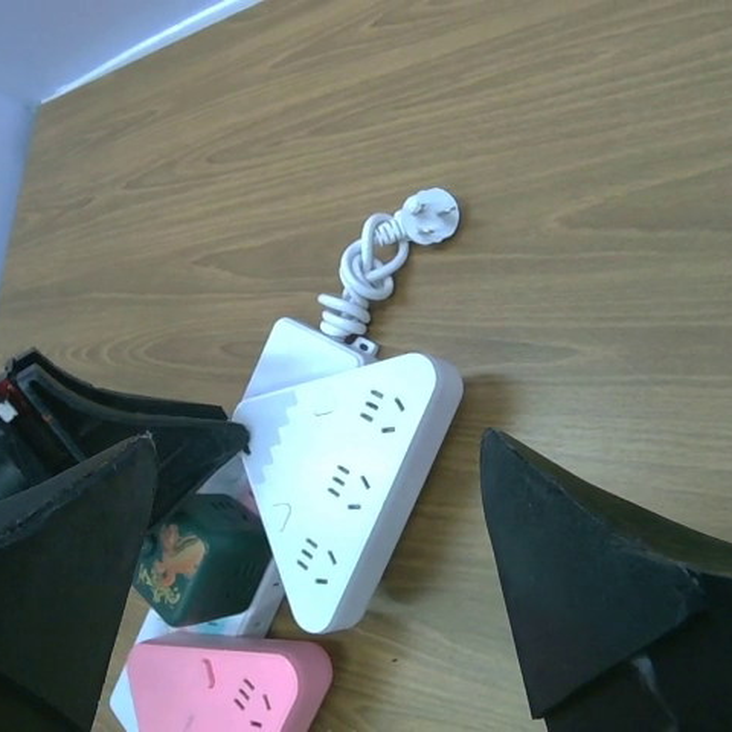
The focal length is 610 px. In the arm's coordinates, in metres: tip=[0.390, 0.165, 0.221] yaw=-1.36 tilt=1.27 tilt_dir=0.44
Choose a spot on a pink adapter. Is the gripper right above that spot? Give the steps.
Pink adapter: at (192, 682)
Going straight down, the gripper lands at: (560, 504)
Gap right in the image: about -0.197 m
Gap up in the image: about -0.090 m
Image right, in the arm's axes = (cos(yaw), sin(yaw)) = (cos(-1.36), sin(-1.36)) = (0.209, -0.978)
Image up, in the arm's axes = (-sin(yaw), cos(yaw)) = (0.978, 0.209)
Move = gap right * image right + gap up * image up = -0.197 * (0.209, -0.978) + (-0.090) * (0.978, 0.209) = (-0.129, 0.174) m
Goal = tip + move = (0.390, 0.165) + (-0.129, 0.174) = (0.261, 0.339) m
Distance to move = sqrt((-0.129)^2 + 0.174^2) = 0.217 m
Lined up (within 0.02 m)? 0.217 >= 0.02, so no
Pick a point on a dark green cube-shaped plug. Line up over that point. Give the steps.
Dark green cube-shaped plug: at (203, 563)
Going straight down, the gripper lands at: (560, 504)
Gap right in the image: about -0.162 m
Gap up in the image: about -0.026 m
Image right, in the arm's axes = (cos(yaw), sin(yaw)) = (cos(-1.36), sin(-1.36)) = (0.209, -0.978)
Image up, in the arm's axes = (-sin(yaw), cos(yaw)) = (0.978, 0.209)
Move = gap right * image right + gap up * image up = -0.162 * (0.209, -0.978) + (-0.026) * (0.978, 0.209) = (-0.059, 0.153) m
Goal = tip + move = (0.390, 0.165) + (-0.059, 0.153) = (0.331, 0.318) m
Distance to move = sqrt((-0.059)^2 + 0.153^2) = 0.164 m
Lined up before moving (within 0.02 m)? 0.164 >= 0.02, so no
